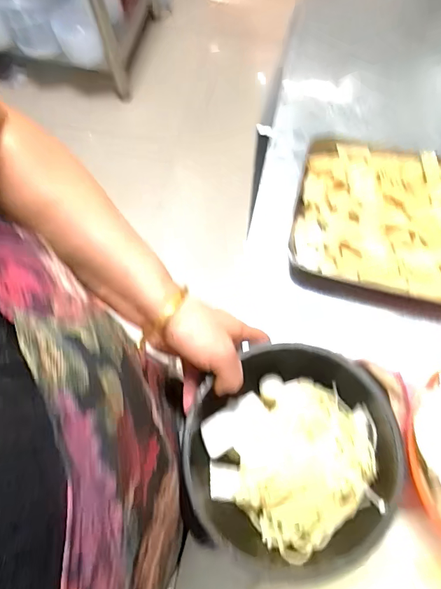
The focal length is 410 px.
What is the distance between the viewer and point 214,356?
1.082 feet

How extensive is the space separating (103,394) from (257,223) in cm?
144.3

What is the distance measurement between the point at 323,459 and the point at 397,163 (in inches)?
14.79

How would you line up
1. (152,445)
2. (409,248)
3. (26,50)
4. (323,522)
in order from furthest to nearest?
(26,50)
(409,248)
(323,522)
(152,445)

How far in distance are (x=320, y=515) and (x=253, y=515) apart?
0.059 meters

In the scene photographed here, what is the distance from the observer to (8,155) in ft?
1.009

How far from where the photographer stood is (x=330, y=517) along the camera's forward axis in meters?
0.365

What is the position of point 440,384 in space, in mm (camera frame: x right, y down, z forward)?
(207, 83, 391)

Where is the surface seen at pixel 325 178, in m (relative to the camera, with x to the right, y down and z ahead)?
(0.139, -0.153, 0.529)

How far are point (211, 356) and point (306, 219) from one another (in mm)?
271

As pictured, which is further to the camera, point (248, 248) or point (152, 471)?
point (248, 248)

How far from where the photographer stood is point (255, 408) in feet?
1.269

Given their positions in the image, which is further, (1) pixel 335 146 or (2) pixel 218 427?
(1) pixel 335 146

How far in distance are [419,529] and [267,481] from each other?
0.597 feet

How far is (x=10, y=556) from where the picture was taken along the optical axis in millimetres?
137

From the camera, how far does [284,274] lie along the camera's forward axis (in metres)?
1.627

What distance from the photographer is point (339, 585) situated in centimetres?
41.0

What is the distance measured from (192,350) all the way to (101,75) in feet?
4.732

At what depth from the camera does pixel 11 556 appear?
5.38 inches

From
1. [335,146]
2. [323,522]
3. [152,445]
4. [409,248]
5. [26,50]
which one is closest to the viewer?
[152,445]

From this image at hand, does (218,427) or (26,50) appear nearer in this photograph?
(218,427)

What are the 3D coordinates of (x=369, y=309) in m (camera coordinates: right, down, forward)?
(0.509, 0.047, 1.401)

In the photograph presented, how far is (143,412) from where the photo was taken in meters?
0.231
